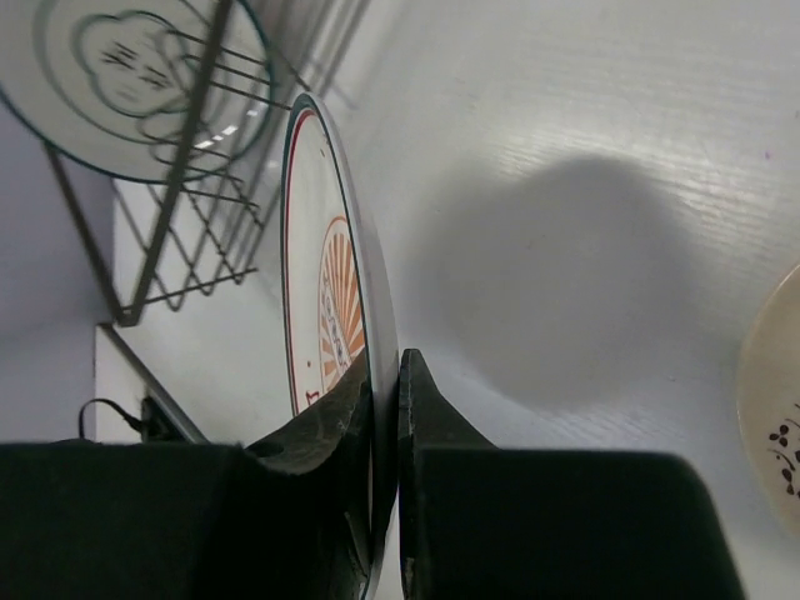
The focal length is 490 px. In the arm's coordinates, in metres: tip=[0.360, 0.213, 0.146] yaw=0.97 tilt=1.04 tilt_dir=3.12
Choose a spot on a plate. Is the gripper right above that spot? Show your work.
Plate: at (98, 71)
Where the gripper would land: (569, 325)
Gap right in the picture ≈ -0.296 m
Gap up in the picture ≈ 0.165 m
Picture right, in the arm's axes = (cos(yaw), sin(yaw)) = (cos(0.97), sin(0.97)) = (0.565, 0.825)
Picture up, in the arm's axes = (-sin(yaw), cos(yaw)) = (-0.825, 0.565)
Move = gap right * picture right + gap up * picture up = -0.296 * (0.565, 0.825) + 0.165 * (-0.825, 0.565) = (-0.303, -0.151) m
Target = tip + move = (0.360, 0.213) + (-0.303, -0.151) = (0.057, 0.062) m
Distance to move = sqrt((-0.303)^2 + (-0.151)^2) = 0.339 m
Lined up (within 0.02 m)? 0.339 >= 0.02, so no
